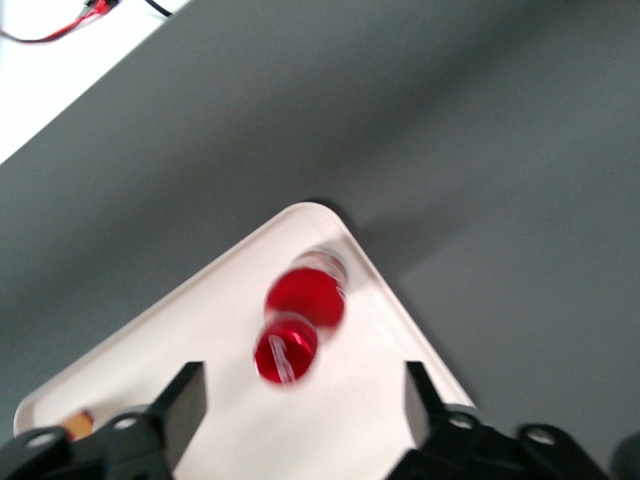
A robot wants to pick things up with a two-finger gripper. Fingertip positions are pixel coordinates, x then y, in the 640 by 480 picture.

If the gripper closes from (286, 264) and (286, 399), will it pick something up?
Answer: Yes

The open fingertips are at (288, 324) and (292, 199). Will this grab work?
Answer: No

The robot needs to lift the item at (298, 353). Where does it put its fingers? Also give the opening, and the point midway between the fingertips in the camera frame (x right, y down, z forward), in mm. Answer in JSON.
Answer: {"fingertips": [[247, 315], [338, 350]], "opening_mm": 50, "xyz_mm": [-16, 47, 196]}

